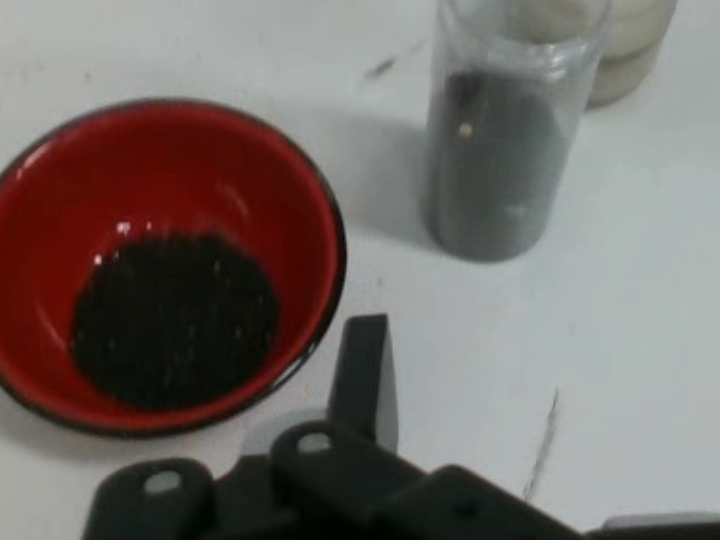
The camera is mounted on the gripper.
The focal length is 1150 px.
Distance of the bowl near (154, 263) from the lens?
545 millimetres
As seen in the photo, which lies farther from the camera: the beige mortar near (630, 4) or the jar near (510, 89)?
the beige mortar
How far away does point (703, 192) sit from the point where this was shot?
571 millimetres
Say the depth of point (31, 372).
490 millimetres
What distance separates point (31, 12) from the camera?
616 millimetres
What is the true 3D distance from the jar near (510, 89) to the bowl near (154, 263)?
206 millimetres
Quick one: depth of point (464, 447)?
518 millimetres
